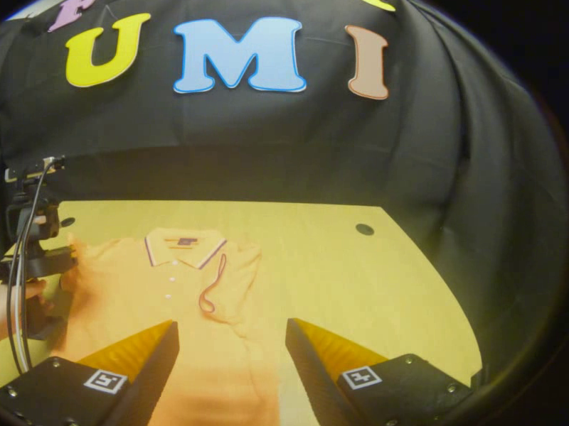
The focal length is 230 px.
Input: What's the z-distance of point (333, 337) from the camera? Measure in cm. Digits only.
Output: 11.5
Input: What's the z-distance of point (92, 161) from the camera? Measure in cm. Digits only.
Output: 50.0
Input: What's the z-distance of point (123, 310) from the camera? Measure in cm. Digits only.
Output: 25.8
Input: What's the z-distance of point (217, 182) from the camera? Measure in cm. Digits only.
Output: 62.9
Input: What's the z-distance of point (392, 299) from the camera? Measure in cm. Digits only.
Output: 37.9
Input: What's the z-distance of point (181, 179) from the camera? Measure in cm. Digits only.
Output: 59.9
